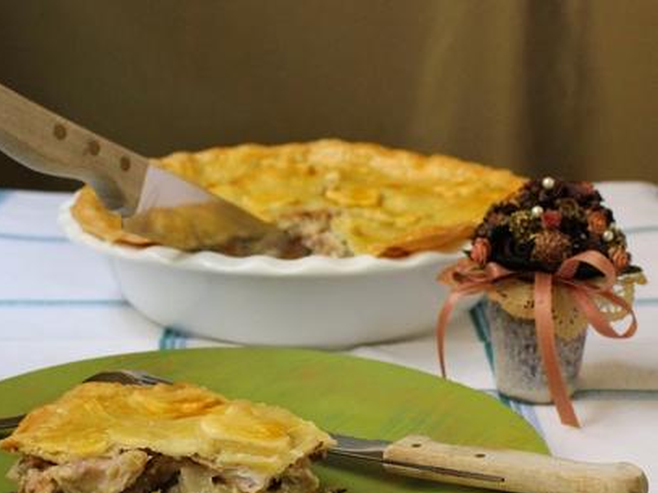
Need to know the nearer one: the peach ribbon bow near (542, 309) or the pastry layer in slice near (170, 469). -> the pastry layer in slice
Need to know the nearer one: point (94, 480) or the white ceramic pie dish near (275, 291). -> point (94, 480)
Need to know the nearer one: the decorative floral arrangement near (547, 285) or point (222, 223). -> the decorative floral arrangement near (547, 285)
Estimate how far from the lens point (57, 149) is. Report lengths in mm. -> ~1007 millimeters
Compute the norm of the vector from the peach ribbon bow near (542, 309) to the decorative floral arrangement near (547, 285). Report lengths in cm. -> ~1.2 centimeters
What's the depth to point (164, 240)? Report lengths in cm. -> ~108.6 centimeters
